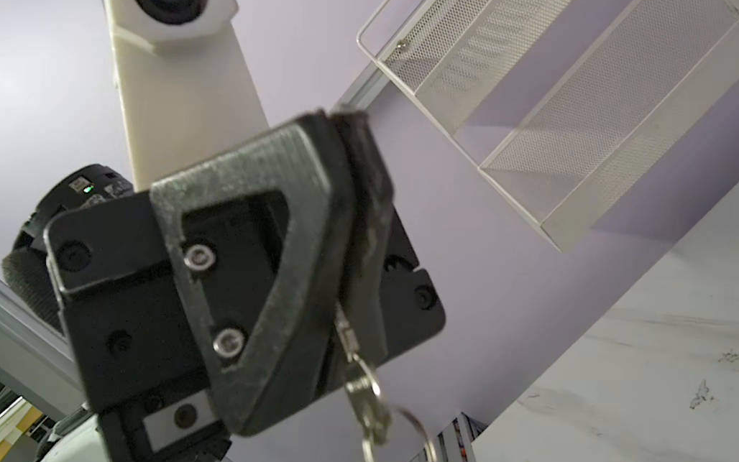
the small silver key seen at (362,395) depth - 9.4 cm
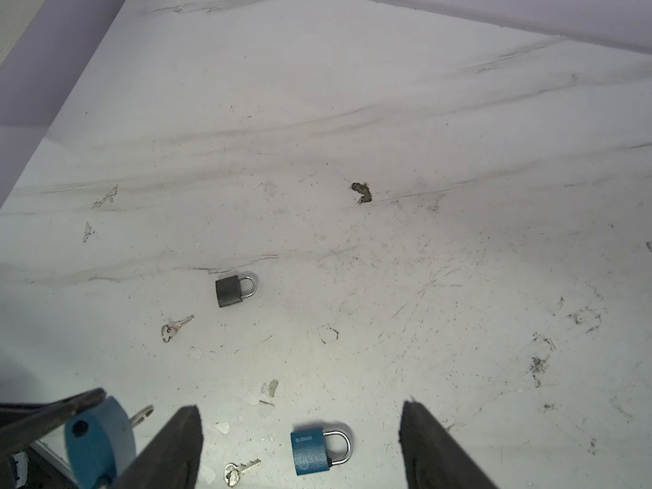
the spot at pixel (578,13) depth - 41.7 cm
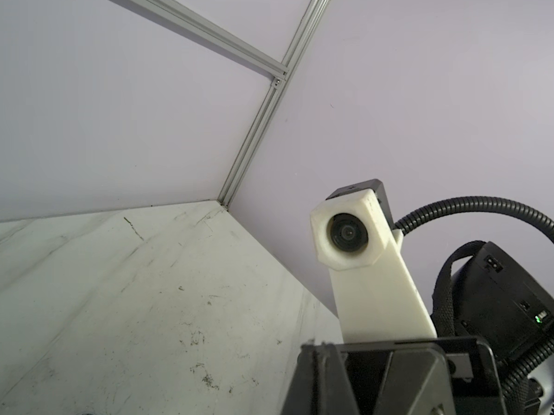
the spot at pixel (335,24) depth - 74.7 cm
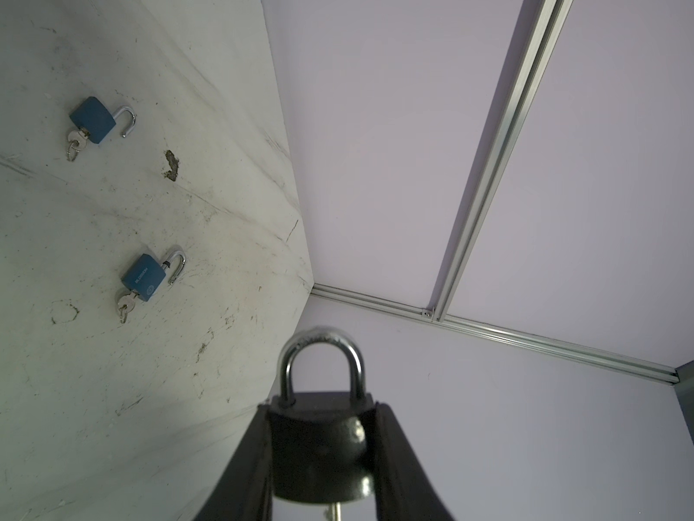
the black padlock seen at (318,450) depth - 8.5 cm
